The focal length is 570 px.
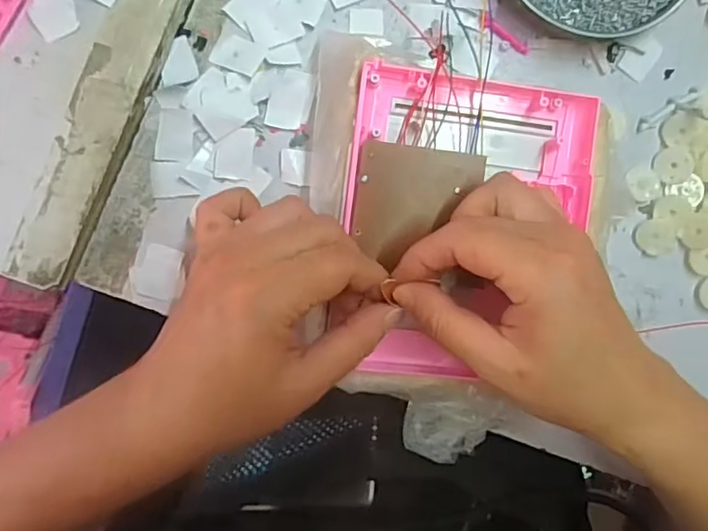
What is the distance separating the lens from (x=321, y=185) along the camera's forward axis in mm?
312

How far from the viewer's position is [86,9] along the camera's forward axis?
1.008 ft

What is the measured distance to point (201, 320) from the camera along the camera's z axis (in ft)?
0.80

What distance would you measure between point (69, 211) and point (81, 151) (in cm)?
3.2

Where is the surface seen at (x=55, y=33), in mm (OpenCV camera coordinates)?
(-157, -125, 310)

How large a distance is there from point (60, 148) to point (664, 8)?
354 millimetres

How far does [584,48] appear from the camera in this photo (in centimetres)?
32.9

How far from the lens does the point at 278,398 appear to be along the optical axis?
0.25 metres

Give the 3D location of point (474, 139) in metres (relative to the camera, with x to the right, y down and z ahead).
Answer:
(0.067, -0.070, 0.299)

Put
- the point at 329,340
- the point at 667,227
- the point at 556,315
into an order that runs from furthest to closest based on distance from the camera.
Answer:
the point at 667,227
the point at 329,340
the point at 556,315

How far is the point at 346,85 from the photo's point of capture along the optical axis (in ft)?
0.98

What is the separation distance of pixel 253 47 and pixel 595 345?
24.4cm

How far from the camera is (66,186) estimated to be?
31.9cm

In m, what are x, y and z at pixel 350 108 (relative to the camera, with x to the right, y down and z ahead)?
(-0.001, -0.084, 0.296)

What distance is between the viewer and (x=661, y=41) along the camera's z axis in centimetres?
32.9

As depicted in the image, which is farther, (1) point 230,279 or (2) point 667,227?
(2) point 667,227

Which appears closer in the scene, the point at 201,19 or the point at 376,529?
the point at 201,19

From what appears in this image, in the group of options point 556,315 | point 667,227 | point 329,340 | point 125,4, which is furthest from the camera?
point 667,227

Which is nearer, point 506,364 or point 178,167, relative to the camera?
point 506,364

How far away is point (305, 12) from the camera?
0.32 m

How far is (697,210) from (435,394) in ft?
0.67

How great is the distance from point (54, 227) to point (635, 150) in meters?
0.34

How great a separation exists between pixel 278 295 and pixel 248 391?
1.68 inches
